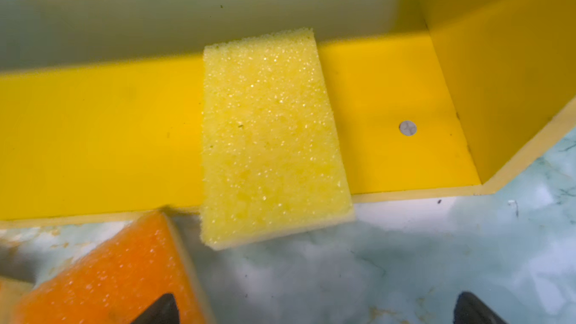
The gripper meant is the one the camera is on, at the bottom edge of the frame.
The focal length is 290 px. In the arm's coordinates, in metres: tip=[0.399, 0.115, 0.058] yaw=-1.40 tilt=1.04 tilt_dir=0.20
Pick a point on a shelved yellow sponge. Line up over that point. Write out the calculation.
Shelved yellow sponge: pixel (268, 135)
Going straight down, the gripper lands at: (312, 321)
Gap right in the image ≈ -0.020 m
Gap up in the image ≈ 0.076 m
Image right, in the arm's axes = (cos(yaw), sin(yaw)) = (cos(-1.40), sin(-1.40)) = (0.170, -0.985)
Image up, in the arm's axes = (-sin(yaw), cos(yaw)) = (0.985, 0.170)
Move = gap right * image right + gap up * image up = -0.020 * (0.170, -0.985) + 0.076 * (0.985, 0.170) = (0.071, 0.033) m
New position = tip + move = (0.399, 0.115) + (0.071, 0.033) = (0.470, 0.148) m
Length of the move = sqrt(0.071^2 + 0.033^2) = 0.078 m
Lined up before moving (within 0.02 m)? 0.078 >= 0.02, so no
